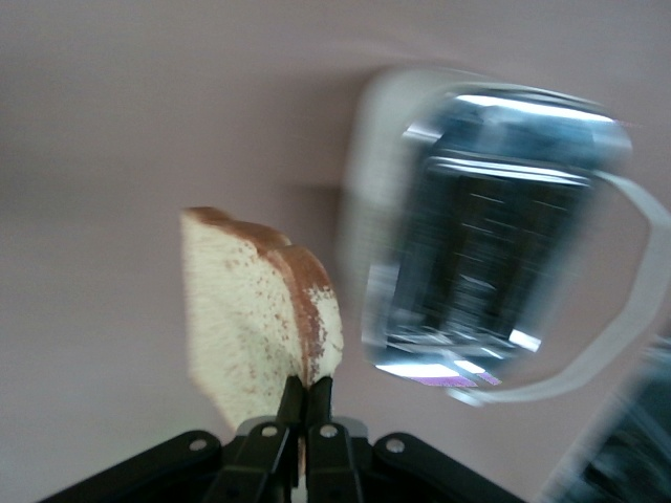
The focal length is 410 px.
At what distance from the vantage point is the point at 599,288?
57.8cm

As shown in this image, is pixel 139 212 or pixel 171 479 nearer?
pixel 171 479

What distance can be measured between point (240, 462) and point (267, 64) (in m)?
0.369

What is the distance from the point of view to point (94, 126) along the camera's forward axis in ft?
1.278

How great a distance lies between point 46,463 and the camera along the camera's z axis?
60.1cm

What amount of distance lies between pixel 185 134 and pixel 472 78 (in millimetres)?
298

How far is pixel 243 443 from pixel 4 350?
1.797 ft

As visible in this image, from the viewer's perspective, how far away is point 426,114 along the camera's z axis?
0.823ft

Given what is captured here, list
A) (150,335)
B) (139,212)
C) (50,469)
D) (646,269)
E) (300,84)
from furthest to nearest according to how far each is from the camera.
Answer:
(50,469) > (646,269) > (150,335) > (139,212) > (300,84)

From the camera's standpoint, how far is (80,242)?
44.4cm

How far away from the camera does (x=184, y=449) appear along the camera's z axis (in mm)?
106

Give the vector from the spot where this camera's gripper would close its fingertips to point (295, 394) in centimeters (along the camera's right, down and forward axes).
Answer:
(-0.4, -1.0, -2.1)

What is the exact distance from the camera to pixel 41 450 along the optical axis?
0.586 m

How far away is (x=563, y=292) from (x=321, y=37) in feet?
1.528

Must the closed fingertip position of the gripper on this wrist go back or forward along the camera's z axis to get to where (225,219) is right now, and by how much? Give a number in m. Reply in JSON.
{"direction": "forward", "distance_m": 0.045}

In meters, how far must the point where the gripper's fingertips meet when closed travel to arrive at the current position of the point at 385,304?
0.166

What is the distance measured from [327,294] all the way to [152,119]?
0.328 meters

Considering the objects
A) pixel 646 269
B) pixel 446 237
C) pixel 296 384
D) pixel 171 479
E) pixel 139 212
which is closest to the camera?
pixel 171 479

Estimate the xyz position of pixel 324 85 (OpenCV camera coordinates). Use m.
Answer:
(-0.014, -0.166, 0.400)

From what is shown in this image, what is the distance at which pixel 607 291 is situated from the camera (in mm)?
583

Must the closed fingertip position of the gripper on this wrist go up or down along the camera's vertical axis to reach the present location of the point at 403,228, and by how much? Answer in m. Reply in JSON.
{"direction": "up", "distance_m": 0.077}

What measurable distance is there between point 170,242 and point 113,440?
0.352 m

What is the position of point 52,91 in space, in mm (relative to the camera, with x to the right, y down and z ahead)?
(-263, -149, 371)

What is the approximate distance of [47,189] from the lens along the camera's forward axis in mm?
412

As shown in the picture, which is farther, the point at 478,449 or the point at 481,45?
the point at 478,449

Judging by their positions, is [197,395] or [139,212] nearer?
[139,212]

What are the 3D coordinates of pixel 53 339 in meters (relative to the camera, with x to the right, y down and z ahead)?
(-0.352, 0.107, 0.498)
